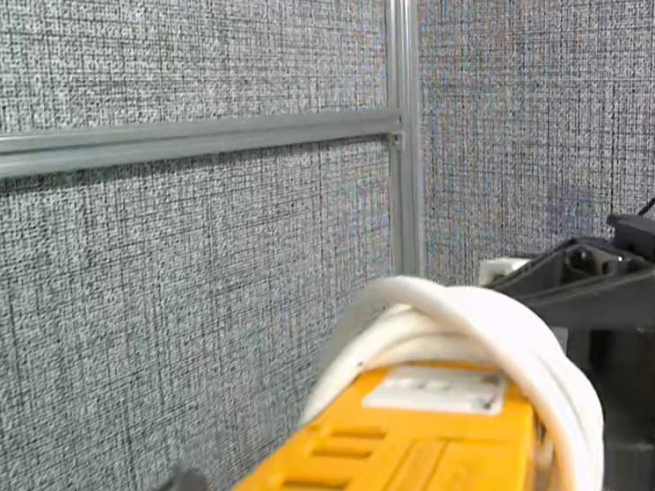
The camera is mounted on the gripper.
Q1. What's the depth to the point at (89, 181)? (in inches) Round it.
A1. Its depth is about 24 in.

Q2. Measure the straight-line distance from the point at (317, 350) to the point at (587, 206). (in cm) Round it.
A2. Somewhere around 40 cm.

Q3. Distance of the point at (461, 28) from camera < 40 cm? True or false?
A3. false

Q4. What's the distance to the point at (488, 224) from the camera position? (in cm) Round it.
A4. 82 cm, roughly.

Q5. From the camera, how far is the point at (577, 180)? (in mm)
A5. Somewhere near 710 mm.

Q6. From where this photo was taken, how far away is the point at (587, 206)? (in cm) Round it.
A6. I'd say 71 cm.

